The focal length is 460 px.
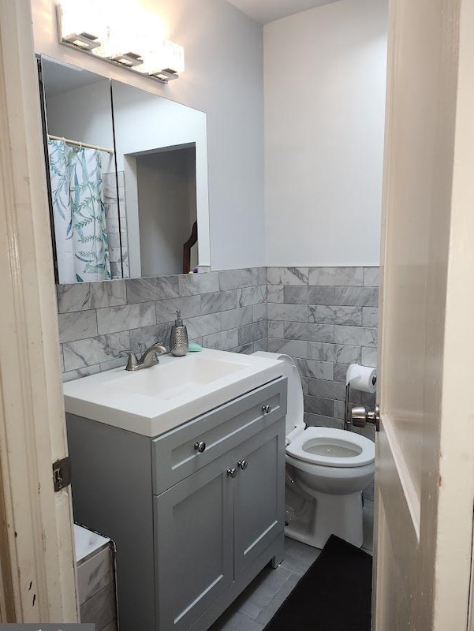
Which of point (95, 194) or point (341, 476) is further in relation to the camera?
point (341, 476)

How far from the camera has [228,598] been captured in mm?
1740

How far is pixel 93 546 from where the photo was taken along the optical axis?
1.20 m

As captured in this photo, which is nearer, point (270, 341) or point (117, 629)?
point (117, 629)

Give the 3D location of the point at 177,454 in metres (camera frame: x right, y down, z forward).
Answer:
(-0.19, 0.44, 1.43)

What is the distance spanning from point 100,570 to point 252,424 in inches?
30.4

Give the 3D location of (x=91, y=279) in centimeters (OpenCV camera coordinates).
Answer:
(-54, -13, 171)

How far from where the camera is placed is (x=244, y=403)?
1723mm

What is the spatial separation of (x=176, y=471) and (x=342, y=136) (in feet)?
6.17

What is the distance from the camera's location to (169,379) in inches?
75.4

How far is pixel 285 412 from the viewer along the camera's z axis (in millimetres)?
2037

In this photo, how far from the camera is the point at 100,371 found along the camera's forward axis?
1.84 m

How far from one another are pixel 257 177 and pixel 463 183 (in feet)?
7.59

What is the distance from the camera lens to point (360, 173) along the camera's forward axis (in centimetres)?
238

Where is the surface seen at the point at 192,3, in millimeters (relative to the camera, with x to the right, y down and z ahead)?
(-201, -1398, 2074)

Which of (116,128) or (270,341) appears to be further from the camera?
(270,341)

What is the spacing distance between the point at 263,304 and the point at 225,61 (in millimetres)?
1295

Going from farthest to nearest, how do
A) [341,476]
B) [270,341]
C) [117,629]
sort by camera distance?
[270,341]
[341,476]
[117,629]

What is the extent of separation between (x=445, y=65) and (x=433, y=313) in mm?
257

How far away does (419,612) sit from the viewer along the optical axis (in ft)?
1.77

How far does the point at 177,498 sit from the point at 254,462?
0.49m

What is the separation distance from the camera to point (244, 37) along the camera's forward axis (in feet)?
7.93

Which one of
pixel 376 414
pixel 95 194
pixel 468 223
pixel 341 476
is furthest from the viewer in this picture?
pixel 341 476
